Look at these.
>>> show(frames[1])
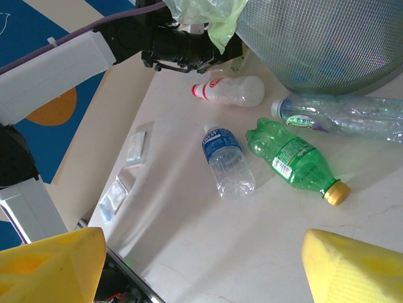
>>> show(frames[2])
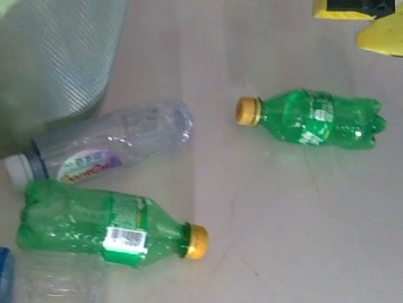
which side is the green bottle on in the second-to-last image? right
